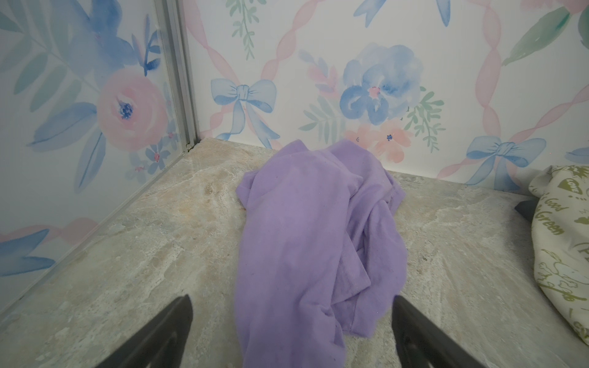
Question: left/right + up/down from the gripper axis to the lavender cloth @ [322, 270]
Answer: 3.3 cm right, 6.8 cm down.

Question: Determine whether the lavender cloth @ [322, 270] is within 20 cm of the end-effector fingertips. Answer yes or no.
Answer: Yes.

